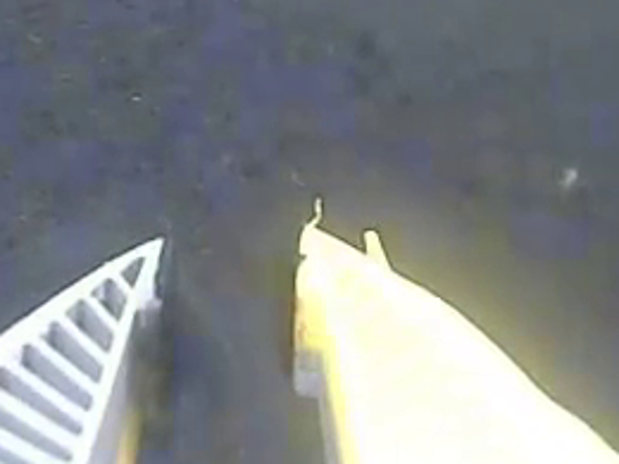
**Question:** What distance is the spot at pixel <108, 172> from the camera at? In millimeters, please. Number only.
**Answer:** 257

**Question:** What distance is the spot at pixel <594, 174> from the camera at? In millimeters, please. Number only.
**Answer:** 319

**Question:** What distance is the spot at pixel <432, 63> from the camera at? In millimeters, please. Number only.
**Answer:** 322

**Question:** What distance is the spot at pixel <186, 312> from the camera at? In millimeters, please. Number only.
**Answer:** 243

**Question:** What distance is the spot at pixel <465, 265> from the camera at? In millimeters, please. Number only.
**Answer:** 280

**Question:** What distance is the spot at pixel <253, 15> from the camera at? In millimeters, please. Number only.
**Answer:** 306

